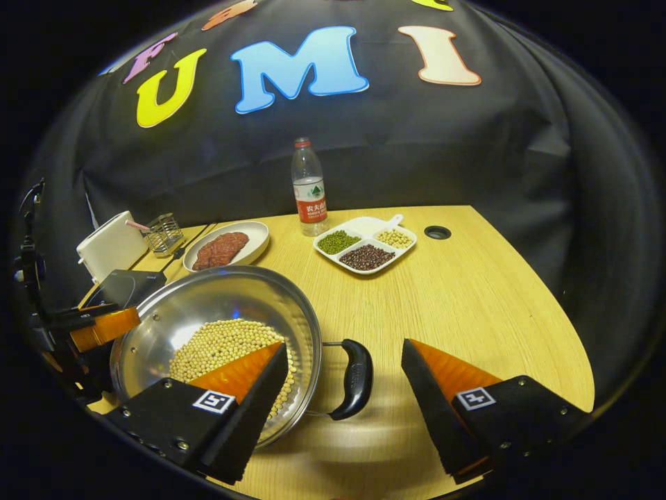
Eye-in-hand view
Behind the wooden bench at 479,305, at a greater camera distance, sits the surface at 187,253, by 19.3 centimeters.
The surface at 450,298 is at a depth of 26.1 centimeters.
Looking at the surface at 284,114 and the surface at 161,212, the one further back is the surface at 161,212.
